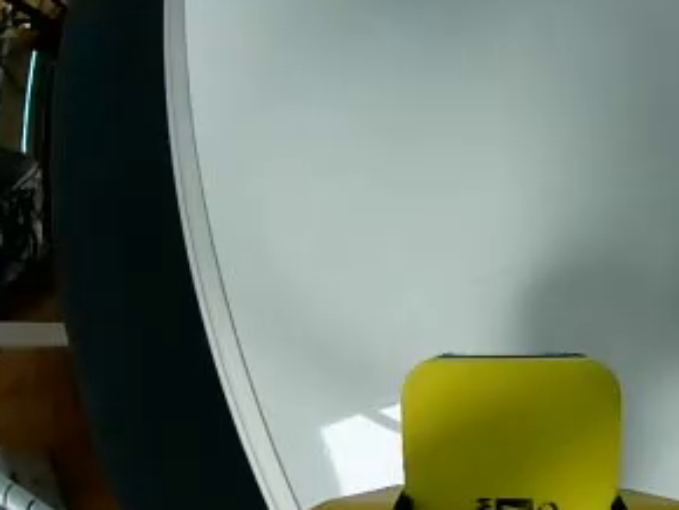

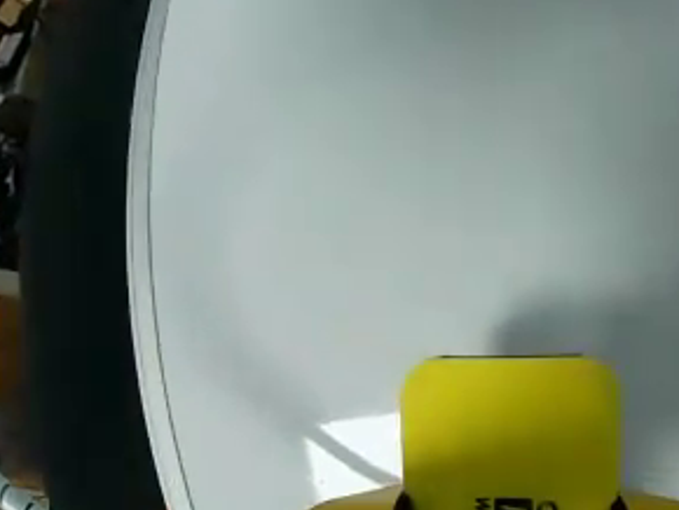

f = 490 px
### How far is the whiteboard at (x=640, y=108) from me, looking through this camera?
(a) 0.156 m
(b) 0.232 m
a

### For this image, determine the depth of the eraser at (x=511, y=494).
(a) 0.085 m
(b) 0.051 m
a

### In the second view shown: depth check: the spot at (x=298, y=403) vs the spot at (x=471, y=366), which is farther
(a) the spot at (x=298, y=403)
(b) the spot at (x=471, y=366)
a

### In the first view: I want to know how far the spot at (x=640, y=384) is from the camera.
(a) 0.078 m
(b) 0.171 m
b

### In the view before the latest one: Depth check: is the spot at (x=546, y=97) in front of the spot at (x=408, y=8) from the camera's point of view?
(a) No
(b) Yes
b

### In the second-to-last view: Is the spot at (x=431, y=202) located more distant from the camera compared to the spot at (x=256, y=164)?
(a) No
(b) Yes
a

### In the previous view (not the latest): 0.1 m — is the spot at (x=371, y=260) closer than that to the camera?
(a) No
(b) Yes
a

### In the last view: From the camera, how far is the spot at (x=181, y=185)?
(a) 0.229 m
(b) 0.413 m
a

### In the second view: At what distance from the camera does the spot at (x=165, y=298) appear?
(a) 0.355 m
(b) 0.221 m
b

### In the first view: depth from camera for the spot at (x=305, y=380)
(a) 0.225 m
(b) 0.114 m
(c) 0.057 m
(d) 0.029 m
a

